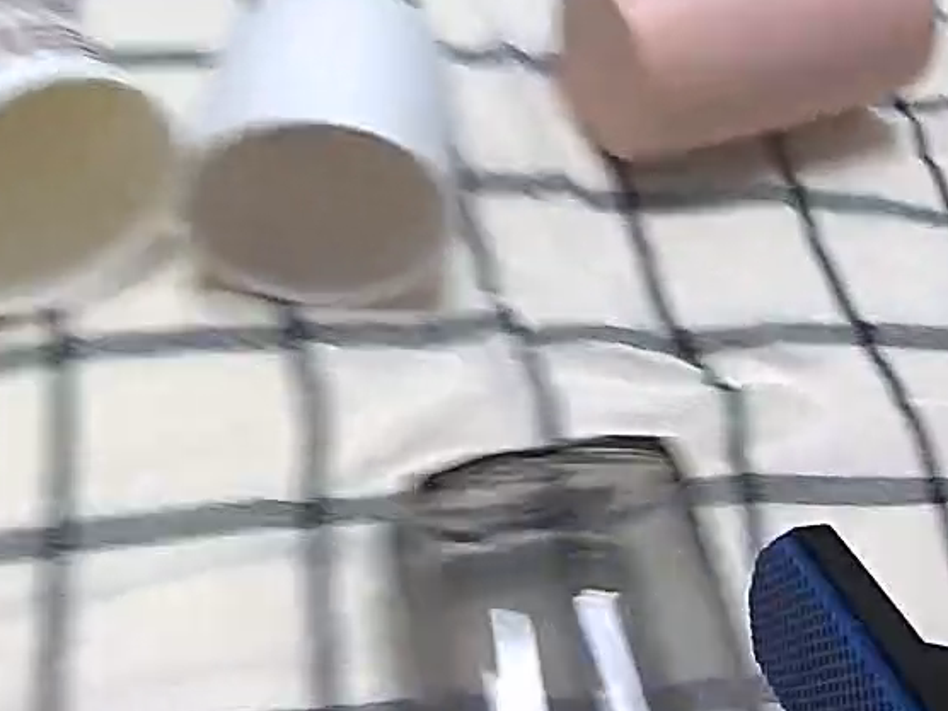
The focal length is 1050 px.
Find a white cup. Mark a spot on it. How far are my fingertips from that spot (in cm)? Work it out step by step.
Where the fingertips would meet: pixel (318, 510), depth ≈ 13.1 cm
White cup: pixel (324, 171), depth ≈ 23.8 cm
Forward = object depth - fingertip depth = 23.8 - 13.1 = 10.7 cm
Right of the fingertips ≈ 0.1 cm
Down from the fingertips ≈ -5.0 cm
Straight-line distance = sqrt(forward^2 + right^2 + down^2) = sqrt(10.7^2 + 0.1^2 + (-5.0)^2) = 11.8 cm
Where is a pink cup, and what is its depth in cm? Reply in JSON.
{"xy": [740, 46], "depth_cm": 27.1}
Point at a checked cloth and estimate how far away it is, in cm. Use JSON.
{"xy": [164, 548], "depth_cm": 23.2}
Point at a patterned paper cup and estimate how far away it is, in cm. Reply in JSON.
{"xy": [26, 147], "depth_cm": 23.7}
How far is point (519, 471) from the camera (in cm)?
24.6
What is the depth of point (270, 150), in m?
0.234
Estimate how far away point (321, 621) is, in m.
0.222
